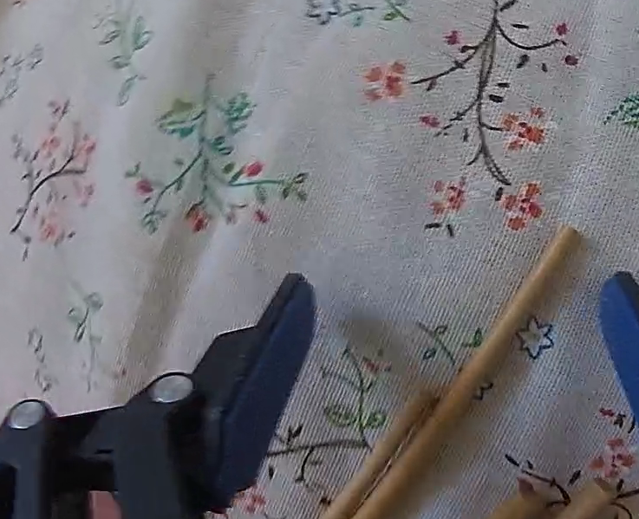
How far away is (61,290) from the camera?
0.171 m

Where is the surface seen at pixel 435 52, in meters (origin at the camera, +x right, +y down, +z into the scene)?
(0.027, -0.051, 0.121)

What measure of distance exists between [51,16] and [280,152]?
12.2 centimetres

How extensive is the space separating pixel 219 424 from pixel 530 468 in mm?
81

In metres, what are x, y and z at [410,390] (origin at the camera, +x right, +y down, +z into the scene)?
(0.021, 0.033, 0.129)

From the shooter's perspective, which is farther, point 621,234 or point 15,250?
point 15,250

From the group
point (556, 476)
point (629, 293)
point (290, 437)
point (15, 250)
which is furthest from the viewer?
point (15, 250)

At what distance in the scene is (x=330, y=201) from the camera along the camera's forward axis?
0.437 ft

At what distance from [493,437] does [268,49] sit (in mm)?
117

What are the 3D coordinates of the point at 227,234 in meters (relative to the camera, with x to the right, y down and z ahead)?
(-0.025, -0.006, 0.144)

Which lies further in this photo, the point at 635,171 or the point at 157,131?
the point at 157,131

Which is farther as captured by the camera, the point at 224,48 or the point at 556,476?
the point at 224,48

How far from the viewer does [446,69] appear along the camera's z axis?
0.397 feet

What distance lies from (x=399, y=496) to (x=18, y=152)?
6.81 inches

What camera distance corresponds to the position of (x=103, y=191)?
16.1 centimetres

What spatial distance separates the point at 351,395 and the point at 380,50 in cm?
8.8

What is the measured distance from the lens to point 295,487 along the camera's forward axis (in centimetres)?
14.2

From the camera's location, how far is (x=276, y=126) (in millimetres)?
138

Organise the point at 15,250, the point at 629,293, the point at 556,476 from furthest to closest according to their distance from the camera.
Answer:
the point at 15,250
the point at 556,476
the point at 629,293

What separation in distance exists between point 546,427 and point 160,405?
8.8cm

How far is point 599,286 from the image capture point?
11.1cm

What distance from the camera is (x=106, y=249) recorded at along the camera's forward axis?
161 mm

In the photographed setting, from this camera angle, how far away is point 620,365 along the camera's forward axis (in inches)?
3.77
